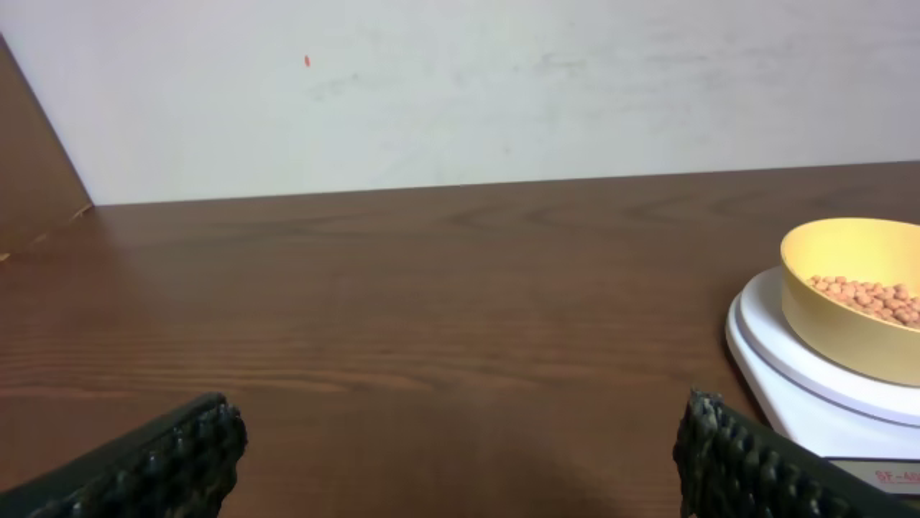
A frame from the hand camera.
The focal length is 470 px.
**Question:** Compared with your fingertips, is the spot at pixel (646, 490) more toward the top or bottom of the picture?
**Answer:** The spot at pixel (646, 490) is closer to the bottom edge than the fingertips.

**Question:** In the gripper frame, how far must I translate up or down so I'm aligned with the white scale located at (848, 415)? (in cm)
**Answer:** For the arm to point straight at the white scale located at (848, 415), its up/down shift in the gripper's own frame is 11.1 centimeters down.

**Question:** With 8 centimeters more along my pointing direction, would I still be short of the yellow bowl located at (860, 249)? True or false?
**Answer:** True.

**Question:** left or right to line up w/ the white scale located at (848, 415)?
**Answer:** I'd say right.

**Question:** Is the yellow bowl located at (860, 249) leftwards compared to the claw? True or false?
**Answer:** False.

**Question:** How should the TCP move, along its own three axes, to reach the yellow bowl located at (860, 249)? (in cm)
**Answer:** It's 26.2 centimeters right, 5.6 centimeters down and 20.6 centimeters forward.

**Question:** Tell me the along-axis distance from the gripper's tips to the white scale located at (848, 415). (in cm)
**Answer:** I'd say 11.6 centimeters.

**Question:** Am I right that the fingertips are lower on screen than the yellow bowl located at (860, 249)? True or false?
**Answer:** True.

